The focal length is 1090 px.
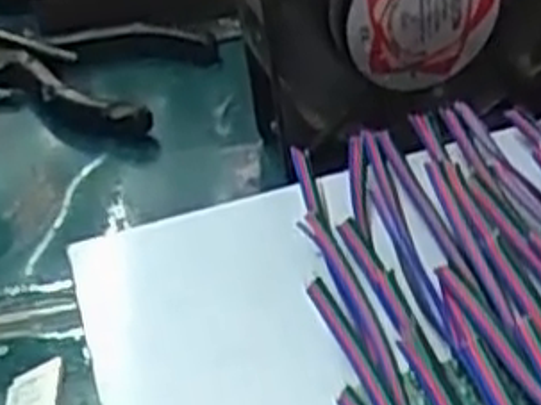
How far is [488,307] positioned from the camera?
1.010 feet

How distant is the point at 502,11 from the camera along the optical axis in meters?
0.426

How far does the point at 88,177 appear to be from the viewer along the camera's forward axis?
0.456m

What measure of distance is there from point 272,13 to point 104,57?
13.1cm

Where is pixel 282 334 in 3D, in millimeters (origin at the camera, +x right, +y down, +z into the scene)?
(4, 39, 319)

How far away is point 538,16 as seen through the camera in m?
0.428

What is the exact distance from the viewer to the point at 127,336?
327mm

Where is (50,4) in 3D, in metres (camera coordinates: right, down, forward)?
(-0.102, -0.091, 0.520)

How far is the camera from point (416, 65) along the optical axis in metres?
0.418

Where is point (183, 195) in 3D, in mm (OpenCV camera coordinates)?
(-35, -3, 446)

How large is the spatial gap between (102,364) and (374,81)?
6.34 inches

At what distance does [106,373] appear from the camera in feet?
1.033

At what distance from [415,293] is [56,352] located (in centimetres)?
13.0

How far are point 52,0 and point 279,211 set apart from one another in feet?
0.689

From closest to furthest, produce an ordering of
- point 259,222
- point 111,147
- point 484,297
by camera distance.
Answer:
point 484,297, point 259,222, point 111,147

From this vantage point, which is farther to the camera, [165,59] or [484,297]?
[165,59]

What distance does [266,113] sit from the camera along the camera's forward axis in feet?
1.502

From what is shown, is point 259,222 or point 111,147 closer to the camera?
point 259,222

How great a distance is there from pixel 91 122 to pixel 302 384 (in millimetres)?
207

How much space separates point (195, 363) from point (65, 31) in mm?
246

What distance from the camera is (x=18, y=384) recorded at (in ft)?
1.183

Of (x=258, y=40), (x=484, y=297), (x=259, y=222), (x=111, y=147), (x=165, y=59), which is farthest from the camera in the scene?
(x=165, y=59)
